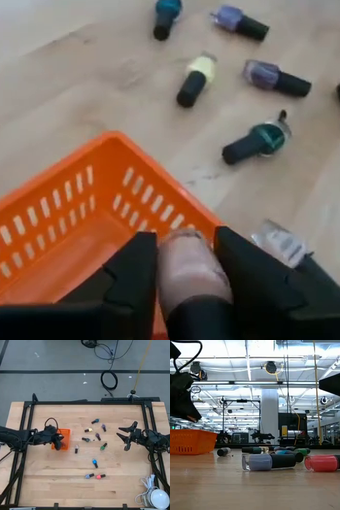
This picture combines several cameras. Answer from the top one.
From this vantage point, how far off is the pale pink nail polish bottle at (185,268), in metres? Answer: 0.084
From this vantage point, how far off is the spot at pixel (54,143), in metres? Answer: 0.223
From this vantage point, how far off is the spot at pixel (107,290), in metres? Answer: 0.062
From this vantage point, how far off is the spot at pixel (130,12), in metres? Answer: 0.327
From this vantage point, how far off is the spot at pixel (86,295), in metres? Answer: 0.061
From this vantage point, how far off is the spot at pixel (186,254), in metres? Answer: 0.090
